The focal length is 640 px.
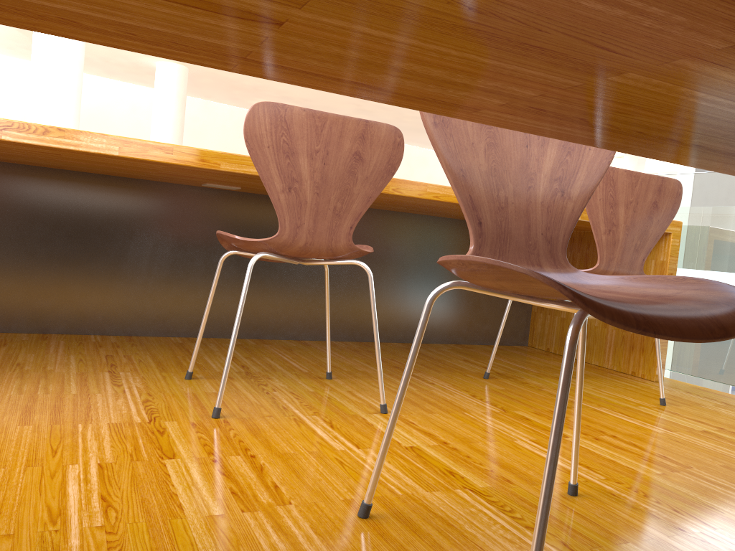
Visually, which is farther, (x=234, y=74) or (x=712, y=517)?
(x=234, y=74)

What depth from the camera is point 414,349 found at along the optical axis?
36.5 inches

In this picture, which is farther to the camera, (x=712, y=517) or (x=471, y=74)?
(x=712, y=517)

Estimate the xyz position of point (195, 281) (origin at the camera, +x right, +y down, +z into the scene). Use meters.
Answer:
(-0.63, 0.02, 2.35)

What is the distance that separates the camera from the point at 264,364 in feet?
6.57

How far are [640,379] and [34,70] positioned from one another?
554 centimetres

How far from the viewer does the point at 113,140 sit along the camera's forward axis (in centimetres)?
152

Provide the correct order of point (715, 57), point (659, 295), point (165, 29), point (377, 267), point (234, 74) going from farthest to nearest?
1. point (234, 74)
2. point (377, 267)
3. point (659, 295)
4. point (165, 29)
5. point (715, 57)

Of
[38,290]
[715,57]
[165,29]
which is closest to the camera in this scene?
[715,57]

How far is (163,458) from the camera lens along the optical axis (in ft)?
3.63

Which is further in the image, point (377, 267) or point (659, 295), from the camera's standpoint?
point (377, 267)

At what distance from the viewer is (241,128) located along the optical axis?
10.7 metres

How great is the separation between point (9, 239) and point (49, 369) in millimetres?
653

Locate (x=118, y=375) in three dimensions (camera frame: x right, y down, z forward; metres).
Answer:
(-0.65, 0.26, 1.67)

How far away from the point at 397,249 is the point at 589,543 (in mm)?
1835

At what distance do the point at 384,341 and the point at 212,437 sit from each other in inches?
59.1

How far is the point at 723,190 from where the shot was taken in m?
2.33

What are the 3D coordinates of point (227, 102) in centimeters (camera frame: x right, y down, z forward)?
(-231, -284, 1047)

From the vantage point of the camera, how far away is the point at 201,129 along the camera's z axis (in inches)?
411

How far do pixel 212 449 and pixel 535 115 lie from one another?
845 mm

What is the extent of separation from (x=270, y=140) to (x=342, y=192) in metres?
0.20

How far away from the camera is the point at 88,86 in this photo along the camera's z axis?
969 cm

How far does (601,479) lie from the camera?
122cm
